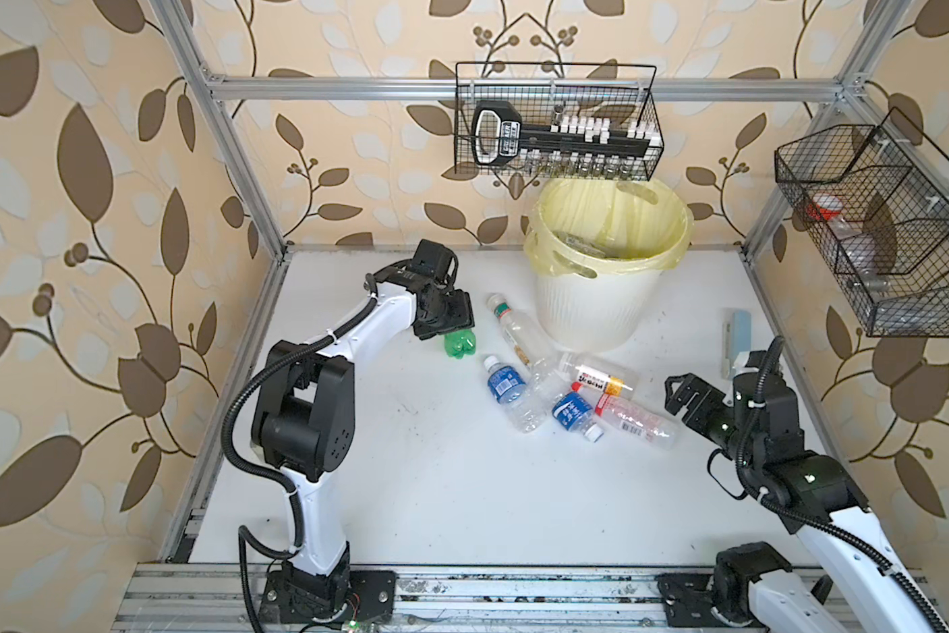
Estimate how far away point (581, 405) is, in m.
0.896
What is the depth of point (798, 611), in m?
0.580
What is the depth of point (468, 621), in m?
0.737
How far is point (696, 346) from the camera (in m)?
1.054
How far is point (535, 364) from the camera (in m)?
0.955
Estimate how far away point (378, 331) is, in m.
0.608
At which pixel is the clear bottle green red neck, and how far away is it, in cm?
(535, 351), 103.5 cm
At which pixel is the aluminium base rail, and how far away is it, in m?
(430, 602), 0.762 m
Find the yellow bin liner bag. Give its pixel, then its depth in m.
(604, 227), 1.053 m
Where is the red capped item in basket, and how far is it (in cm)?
(824, 206), 81.6 cm
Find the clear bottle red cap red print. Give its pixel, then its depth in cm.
(633, 420), 88.1 cm
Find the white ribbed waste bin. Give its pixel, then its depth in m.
(612, 312), 0.911 m
